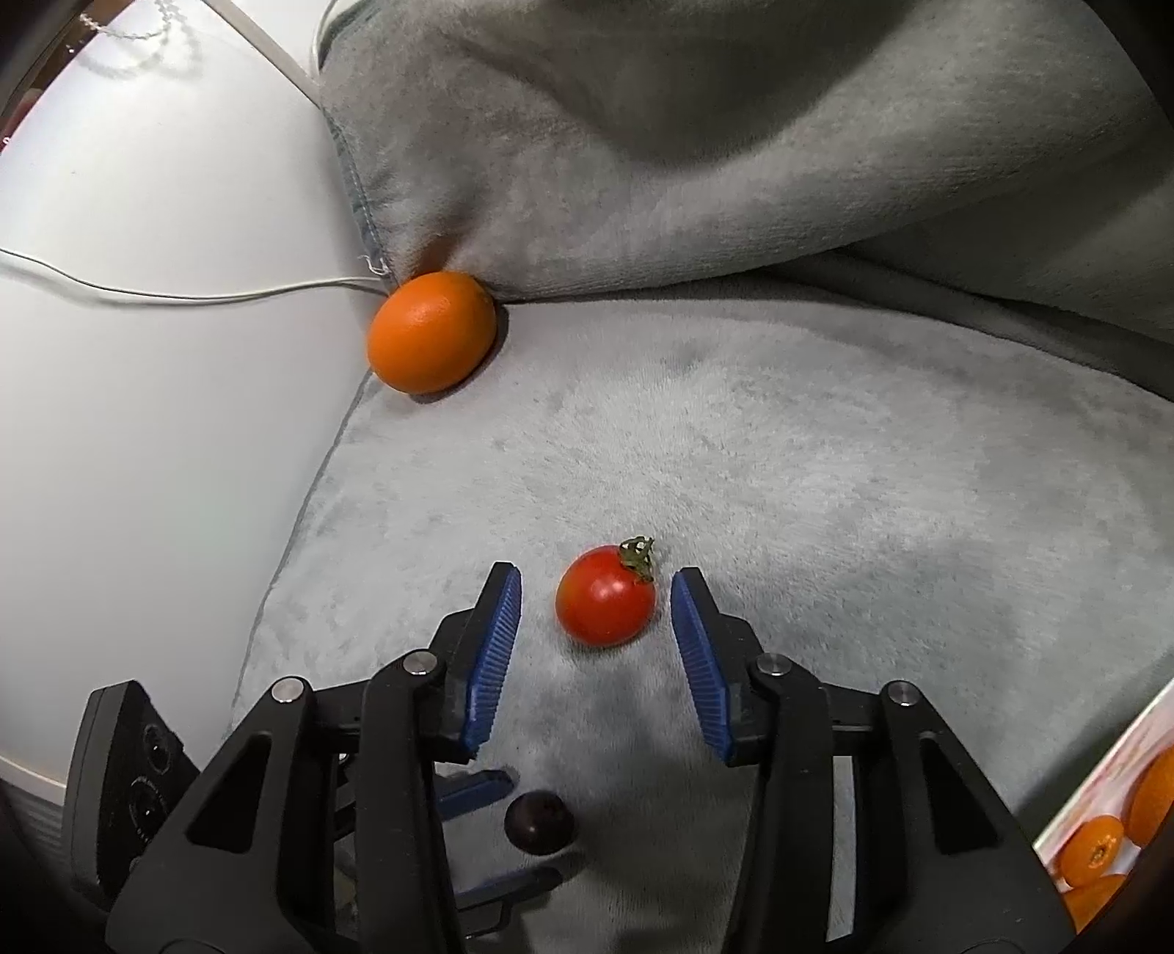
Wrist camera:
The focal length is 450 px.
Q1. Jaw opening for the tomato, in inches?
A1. 1.2

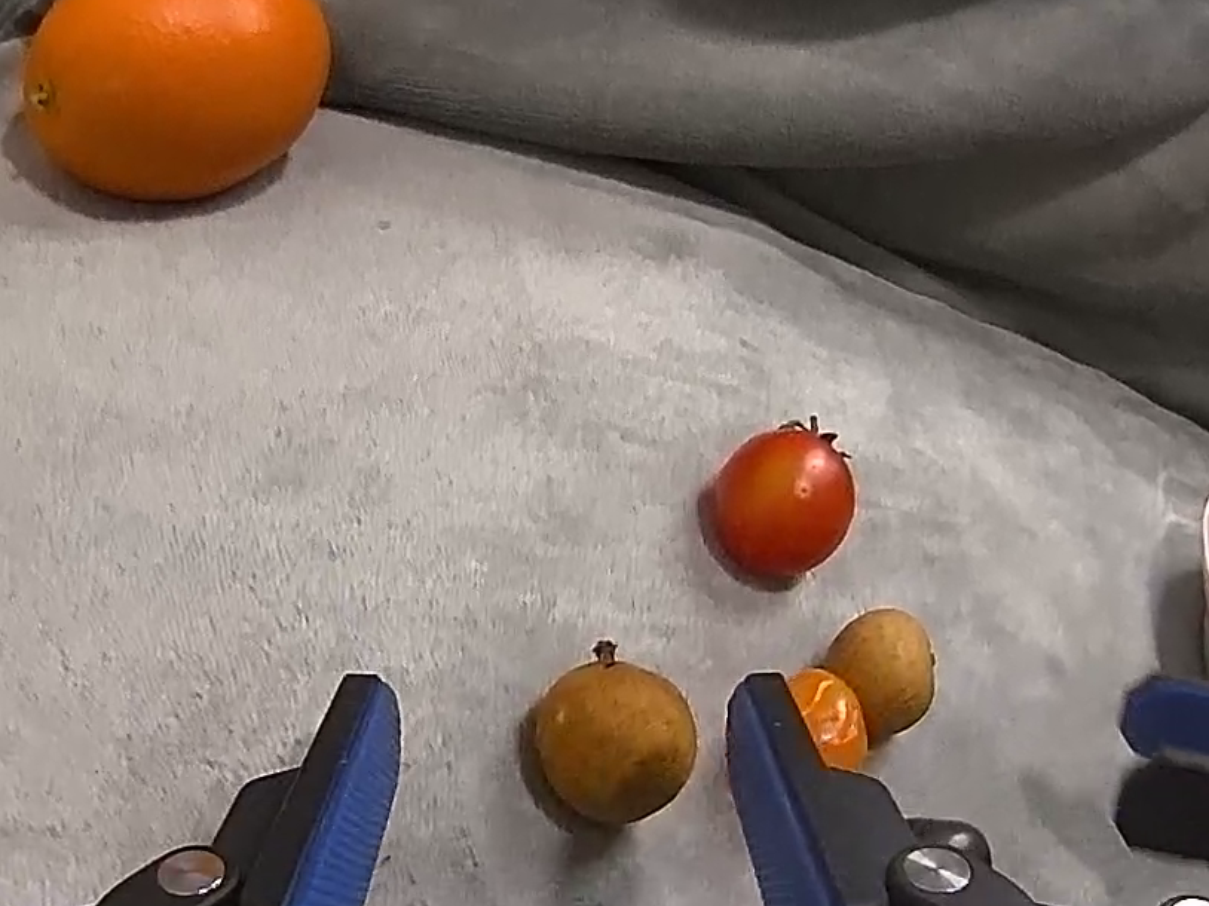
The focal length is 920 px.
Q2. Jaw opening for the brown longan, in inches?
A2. 1.1

